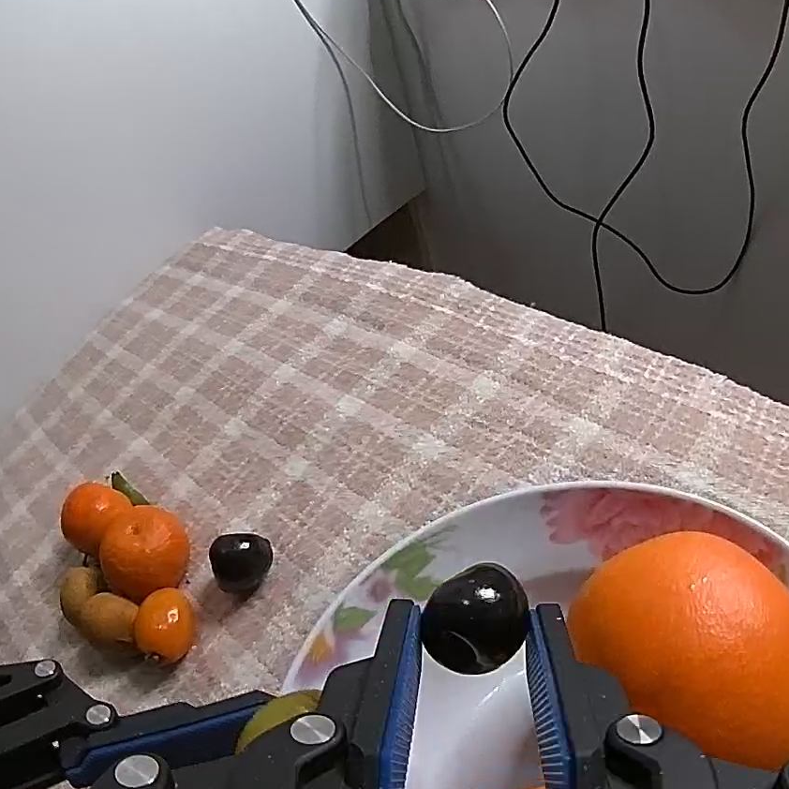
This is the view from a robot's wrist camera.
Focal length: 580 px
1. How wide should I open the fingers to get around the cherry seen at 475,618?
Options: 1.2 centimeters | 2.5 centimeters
2.5 centimeters
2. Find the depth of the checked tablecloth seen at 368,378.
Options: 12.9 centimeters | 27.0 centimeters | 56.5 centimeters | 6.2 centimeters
27.0 centimeters
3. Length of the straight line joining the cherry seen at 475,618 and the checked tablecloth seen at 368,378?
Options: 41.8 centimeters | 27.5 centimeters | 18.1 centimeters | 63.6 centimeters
18.1 centimeters
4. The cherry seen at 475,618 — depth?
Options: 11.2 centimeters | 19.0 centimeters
11.2 centimeters
